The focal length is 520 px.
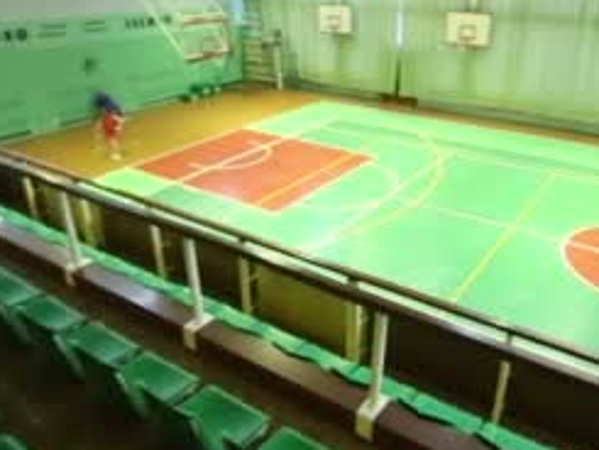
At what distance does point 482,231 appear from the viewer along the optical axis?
8539 mm

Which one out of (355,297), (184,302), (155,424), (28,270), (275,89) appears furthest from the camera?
(275,89)

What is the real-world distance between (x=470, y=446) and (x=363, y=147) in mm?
10526

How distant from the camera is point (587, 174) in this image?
35.0 feet

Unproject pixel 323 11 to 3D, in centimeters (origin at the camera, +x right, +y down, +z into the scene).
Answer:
(100, -691, 1714)

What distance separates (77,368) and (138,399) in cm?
64

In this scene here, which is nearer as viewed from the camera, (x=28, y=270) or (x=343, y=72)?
(x=28, y=270)

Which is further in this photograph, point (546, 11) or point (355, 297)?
point (546, 11)

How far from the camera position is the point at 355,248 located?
27.0 feet

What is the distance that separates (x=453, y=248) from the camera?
8073 millimetres

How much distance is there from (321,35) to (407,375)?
14.5 metres

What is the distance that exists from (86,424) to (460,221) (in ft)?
23.2

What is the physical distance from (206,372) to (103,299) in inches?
50.9

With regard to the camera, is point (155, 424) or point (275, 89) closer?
point (155, 424)

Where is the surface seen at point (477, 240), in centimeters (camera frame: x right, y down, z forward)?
(301, 26, 824)

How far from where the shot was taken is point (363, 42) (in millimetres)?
16817

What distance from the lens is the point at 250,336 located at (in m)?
3.71

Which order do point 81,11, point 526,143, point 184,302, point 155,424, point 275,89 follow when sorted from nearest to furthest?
point 155,424 < point 184,302 < point 526,143 < point 81,11 < point 275,89

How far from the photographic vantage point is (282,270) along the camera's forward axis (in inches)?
120

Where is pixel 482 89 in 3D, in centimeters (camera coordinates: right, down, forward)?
(552, -399, 1479)

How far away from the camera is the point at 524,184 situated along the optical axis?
10348 mm

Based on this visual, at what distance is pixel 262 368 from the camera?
132 inches

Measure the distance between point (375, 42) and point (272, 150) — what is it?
6.28 m
